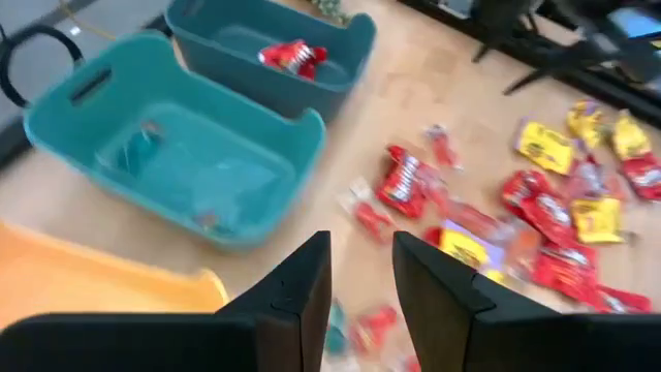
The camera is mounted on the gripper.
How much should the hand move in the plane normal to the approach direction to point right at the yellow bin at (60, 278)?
It's 22.2cm left and 9.7cm down in the gripper's frame.
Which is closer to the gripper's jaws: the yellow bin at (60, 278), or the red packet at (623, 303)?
Nearer: the yellow bin
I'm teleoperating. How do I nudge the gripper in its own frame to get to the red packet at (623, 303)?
In gripper coordinates, the offset from the fingertips to the red packet at (623, 303) is 31.0cm right, 18.8cm down and 20.7cm forward.
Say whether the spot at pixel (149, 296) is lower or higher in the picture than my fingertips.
The spot at pixel (149, 296) is lower in the picture.
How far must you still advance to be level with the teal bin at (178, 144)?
Around 23.5cm forward.
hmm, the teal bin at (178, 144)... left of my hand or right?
I'd say left.
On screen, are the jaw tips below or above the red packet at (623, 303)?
The jaw tips appear above the red packet at (623, 303) in the camera image.
